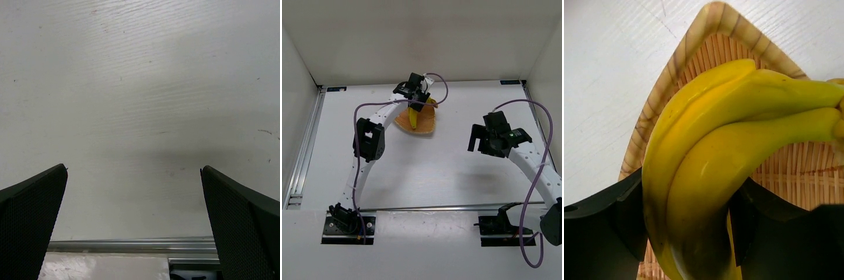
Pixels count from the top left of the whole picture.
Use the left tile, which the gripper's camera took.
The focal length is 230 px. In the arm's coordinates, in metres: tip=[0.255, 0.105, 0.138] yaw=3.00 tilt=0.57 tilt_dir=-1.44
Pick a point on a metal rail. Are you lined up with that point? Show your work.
Metal rail: pixel (131, 245)
Where the gripper would land: (156, 122)
Offset right in the picture ≈ -0.032 m
Offset up in the picture ≈ -0.191 m
Picture right, in the arm's axes = (cos(yaw), sin(yaw)) = (cos(3.00), sin(3.00)) = (-0.990, 0.141)
Picture up, in the arm's axes = (-sin(yaw), cos(yaw)) = (-0.141, -0.990)
Move = offset right × picture right + offset up × picture up = -0.032 × (-0.990, 0.141) + (-0.191) × (-0.141, -0.990) = (0.059, 0.185) m
Goal = tip + move = (0.255, 0.105) + (0.059, 0.185) = (0.314, 0.290) m
Distance to move = √(0.059² + 0.185²) = 0.194 m
Lined up (within 0.02 m)? 0.194 ≥ 0.02, so no
